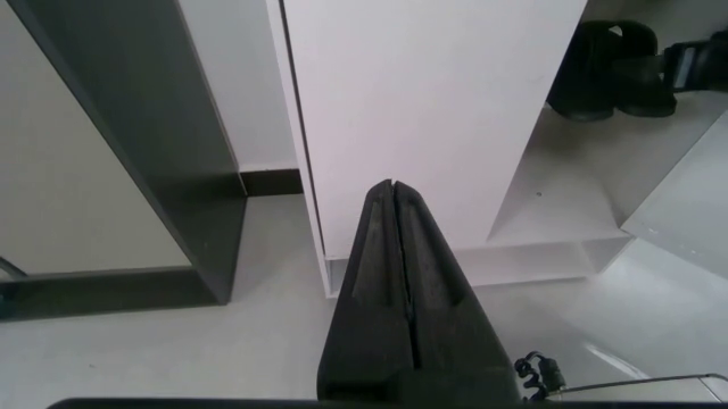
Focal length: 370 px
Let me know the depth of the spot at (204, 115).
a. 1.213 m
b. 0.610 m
b.
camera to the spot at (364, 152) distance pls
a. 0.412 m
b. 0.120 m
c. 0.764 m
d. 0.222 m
a.
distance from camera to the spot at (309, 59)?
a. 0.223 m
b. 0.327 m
b.
